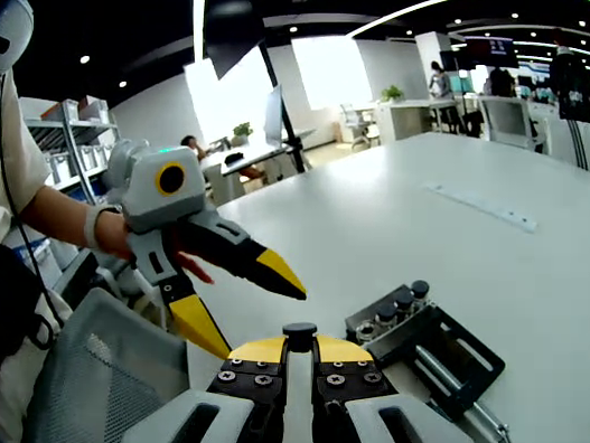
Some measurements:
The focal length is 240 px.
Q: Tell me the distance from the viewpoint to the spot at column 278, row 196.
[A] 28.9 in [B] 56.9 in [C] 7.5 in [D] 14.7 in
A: A
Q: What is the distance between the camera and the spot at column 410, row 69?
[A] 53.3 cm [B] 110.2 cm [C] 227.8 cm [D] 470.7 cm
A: D
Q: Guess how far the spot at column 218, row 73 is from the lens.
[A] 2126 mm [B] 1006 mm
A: B
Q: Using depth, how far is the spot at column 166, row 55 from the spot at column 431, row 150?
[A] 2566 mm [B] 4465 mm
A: B
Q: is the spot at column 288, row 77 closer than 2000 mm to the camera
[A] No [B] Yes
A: A
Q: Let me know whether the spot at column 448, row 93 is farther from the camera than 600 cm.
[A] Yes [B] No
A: B
